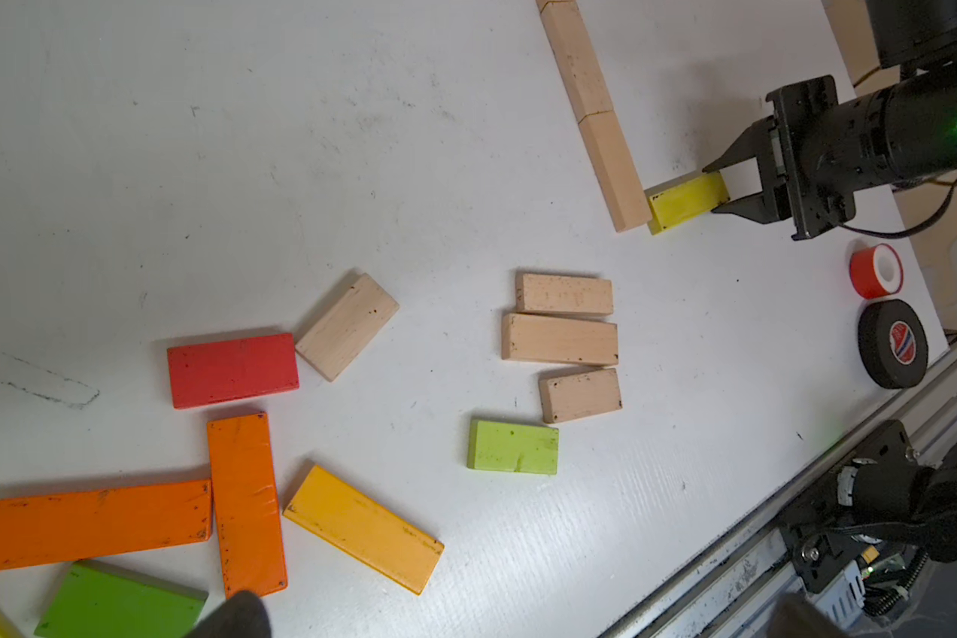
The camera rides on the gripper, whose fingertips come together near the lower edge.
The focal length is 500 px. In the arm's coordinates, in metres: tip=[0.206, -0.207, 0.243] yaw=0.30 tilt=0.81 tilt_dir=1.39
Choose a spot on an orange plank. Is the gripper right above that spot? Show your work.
Orange plank: at (92, 520)
Spot straight below the gripper: (352, 515)
Error right in the picture ~ -0.117 m
Error up in the picture ~ 0.003 m
Picture right, in the arm's axes = (cos(yaw), sin(yaw)) = (cos(0.30), sin(0.30)) = (0.955, 0.296)
Picture up, in the arm's axes = (-sin(yaw), cos(yaw)) = (-0.296, 0.955)
Move = error right * picture right + error up * picture up = -0.117 * (0.955, 0.296) + 0.003 * (-0.296, 0.955) = (-0.113, -0.032) m
New position = tip + move = (0.206, -0.207) + (-0.113, -0.032) = (0.093, -0.239) m
Length of the move = sqrt((-0.113)**2 + (-0.032)**2) = 0.117 m
Lined up (within 0.02 m)? 0.117 >= 0.02, so no
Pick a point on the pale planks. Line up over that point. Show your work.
Pale planks: at (569, 53)
Spot straight below the gripper: (352, 515)
Error right in the picture ~ 0.141 m
Error up in the picture ~ 0.323 m
Picture right, in the arm's axes = (cos(yaw), sin(yaw)) = (cos(0.30), sin(0.30)) = (0.955, 0.296)
Picture up, in the arm's axes = (-sin(yaw), cos(yaw)) = (-0.296, 0.955)
Move = error right * picture right + error up * picture up = 0.141 * (0.955, 0.296) + 0.323 * (-0.296, 0.955) = (0.039, 0.350) m
New position = tip + move = (0.206, -0.207) + (0.039, 0.350) = (0.245, 0.143) m
Length of the move = sqrt(0.039**2 + 0.350**2) = 0.352 m
Lined up already (within 0.02 m)? 0.352 >= 0.02, so no
